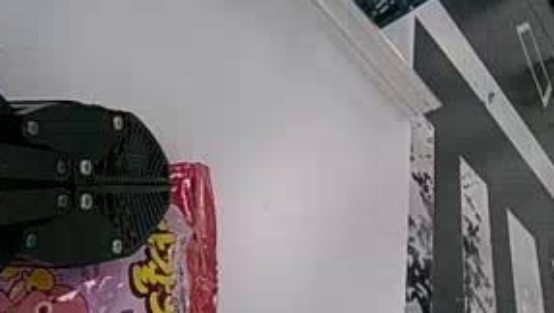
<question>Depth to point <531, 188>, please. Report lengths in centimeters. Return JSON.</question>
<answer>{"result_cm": 360.2}</answer>
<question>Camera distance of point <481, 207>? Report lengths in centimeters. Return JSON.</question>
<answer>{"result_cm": 264.1}</answer>
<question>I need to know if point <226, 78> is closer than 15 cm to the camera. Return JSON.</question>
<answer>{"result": false}</answer>
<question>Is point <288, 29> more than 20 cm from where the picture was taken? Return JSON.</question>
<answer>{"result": true}</answer>
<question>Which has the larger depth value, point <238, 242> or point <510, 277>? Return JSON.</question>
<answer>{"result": "point <510, 277>"}</answer>
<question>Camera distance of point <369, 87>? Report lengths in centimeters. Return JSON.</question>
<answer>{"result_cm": 49.1}</answer>
